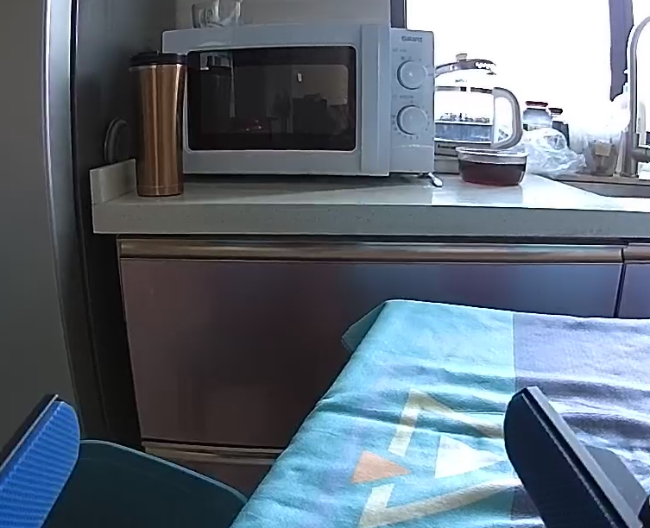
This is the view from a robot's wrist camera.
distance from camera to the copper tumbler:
27 in
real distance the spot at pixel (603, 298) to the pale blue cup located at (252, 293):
not in view
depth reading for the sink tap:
43 in
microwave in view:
yes
